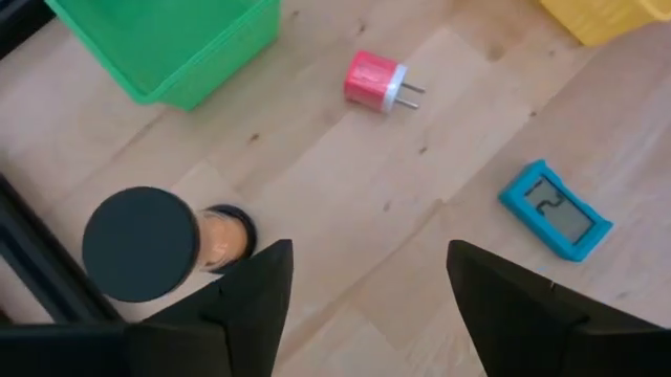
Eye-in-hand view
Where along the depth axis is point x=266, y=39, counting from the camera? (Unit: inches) 9.3 in.
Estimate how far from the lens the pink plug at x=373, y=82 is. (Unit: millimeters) 218 mm.
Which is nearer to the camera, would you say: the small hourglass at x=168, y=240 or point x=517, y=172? The small hourglass at x=168, y=240.
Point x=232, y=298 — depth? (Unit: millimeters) 67 mm.
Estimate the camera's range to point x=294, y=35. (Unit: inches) 9.6 in.
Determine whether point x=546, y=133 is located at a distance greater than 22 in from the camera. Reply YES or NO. NO.
